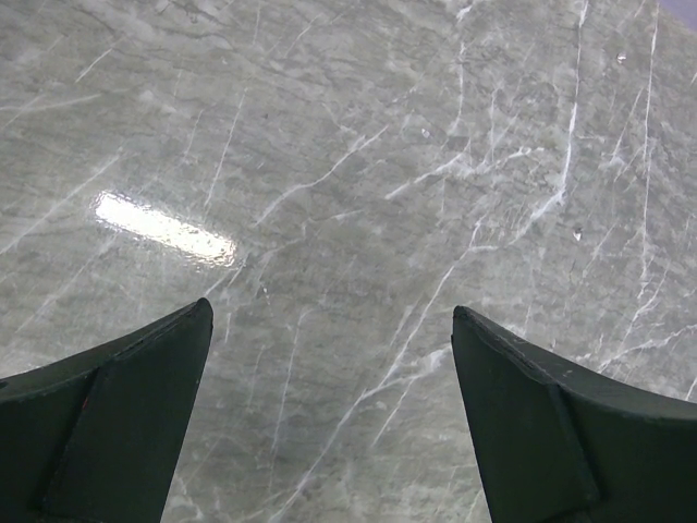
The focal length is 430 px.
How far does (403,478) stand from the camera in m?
0.32

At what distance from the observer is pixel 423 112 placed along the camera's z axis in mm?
345

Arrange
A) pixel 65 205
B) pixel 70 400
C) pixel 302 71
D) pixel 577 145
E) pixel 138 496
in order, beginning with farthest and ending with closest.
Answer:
pixel 577 145 > pixel 302 71 > pixel 65 205 > pixel 138 496 > pixel 70 400

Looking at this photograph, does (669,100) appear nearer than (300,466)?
No

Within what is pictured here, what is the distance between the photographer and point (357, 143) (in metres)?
0.32

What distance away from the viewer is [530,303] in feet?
1.21

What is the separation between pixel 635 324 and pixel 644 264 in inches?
2.41

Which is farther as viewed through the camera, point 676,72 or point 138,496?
point 676,72

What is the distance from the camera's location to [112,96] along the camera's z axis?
26.7 cm

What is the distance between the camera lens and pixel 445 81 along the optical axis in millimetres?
354

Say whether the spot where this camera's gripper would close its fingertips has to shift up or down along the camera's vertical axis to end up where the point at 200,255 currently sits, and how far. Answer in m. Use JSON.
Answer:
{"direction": "up", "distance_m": 0.023}

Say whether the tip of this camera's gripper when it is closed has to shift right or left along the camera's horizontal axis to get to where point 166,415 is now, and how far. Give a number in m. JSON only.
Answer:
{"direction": "left", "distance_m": 0.043}

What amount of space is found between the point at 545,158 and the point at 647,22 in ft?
0.72

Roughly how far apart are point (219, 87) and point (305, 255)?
0.13 metres

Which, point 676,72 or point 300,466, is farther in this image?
point 676,72

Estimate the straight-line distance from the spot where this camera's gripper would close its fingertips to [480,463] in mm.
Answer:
65

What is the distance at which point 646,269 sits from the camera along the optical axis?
421 mm

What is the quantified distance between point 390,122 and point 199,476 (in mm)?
285

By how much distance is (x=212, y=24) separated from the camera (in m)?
0.29

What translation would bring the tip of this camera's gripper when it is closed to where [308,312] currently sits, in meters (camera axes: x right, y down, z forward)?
(-0.021, 0.016, 0.152)

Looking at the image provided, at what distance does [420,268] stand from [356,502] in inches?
7.00

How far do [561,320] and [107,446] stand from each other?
379mm

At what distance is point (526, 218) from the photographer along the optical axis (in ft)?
1.23

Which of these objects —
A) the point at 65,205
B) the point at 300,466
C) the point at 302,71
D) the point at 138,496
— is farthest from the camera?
the point at 302,71

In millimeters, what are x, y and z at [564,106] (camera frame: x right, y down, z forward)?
(205, -149, 398)

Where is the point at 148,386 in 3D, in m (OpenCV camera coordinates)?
(-0.048, 0.030, 0.103)

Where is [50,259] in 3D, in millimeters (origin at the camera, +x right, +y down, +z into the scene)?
(-175, -3, 250)
